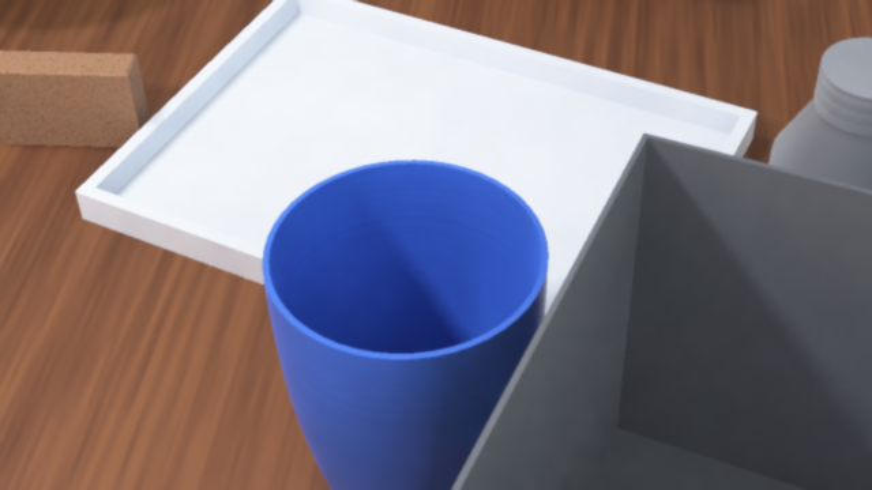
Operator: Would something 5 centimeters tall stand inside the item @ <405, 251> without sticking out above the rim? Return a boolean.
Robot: True
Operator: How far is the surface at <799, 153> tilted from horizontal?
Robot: About 64°
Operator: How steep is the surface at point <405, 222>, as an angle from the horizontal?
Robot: About 88°
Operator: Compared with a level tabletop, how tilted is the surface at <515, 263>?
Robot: About 88°
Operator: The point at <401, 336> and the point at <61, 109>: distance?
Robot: About 19 centimeters
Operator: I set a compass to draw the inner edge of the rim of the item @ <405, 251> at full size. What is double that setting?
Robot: About 8 centimeters
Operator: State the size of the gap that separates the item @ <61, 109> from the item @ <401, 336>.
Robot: About 16 centimeters
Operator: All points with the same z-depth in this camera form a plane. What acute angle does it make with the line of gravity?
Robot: About 44°
